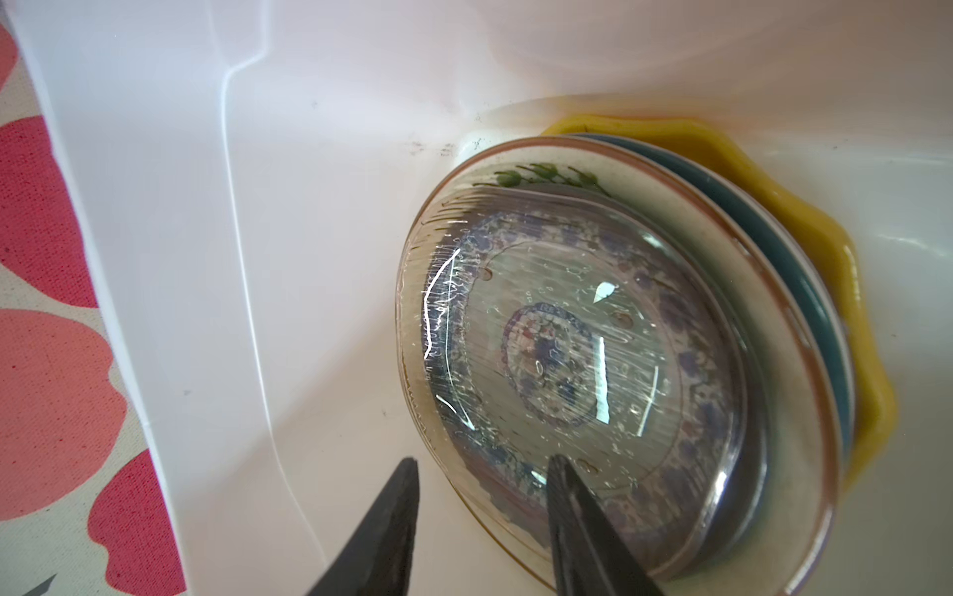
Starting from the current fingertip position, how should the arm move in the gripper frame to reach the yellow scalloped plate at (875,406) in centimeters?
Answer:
right 12.0 centimeters, up 1.1 centimeters, forward 1.1 centimeters
